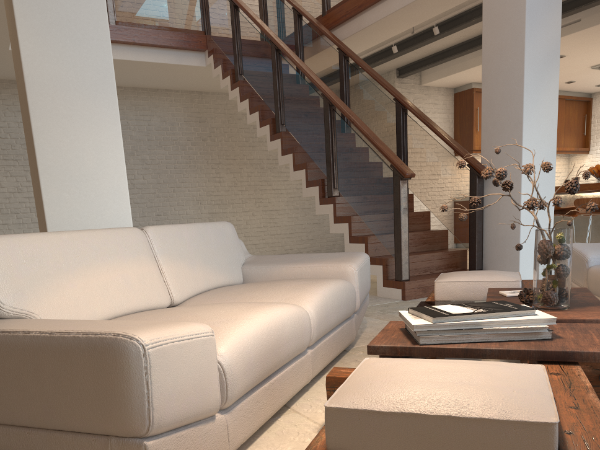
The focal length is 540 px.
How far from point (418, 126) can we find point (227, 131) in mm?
4694

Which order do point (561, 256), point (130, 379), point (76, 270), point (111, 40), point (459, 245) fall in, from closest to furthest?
point (130, 379) → point (561, 256) → point (76, 270) → point (111, 40) → point (459, 245)

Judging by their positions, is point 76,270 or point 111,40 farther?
point 111,40

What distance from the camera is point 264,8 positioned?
844 centimetres

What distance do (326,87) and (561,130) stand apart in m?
7.33

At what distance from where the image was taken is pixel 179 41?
777 centimetres

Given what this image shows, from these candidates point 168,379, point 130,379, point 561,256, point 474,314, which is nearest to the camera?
point 130,379

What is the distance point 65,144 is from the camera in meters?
2.96

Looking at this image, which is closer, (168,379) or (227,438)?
(168,379)

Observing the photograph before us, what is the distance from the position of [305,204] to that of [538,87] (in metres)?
6.00

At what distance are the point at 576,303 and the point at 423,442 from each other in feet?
4.35

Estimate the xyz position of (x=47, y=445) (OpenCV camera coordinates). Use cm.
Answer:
(-63, 55, 127)

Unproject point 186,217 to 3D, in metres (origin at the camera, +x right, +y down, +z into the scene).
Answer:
(-1.92, -0.11, 9.30)

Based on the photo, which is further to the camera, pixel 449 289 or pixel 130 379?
pixel 449 289

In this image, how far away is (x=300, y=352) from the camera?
85.5 inches

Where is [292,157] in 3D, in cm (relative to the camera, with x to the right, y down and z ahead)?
(-8, -71, 611)

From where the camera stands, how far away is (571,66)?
30.0 ft

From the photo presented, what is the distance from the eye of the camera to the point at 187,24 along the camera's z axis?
7.93 metres

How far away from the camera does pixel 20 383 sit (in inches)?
50.6

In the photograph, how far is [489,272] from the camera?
2743 mm

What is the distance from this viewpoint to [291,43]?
7.86 meters

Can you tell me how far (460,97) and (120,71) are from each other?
5.69 meters

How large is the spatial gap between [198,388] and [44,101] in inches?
83.7
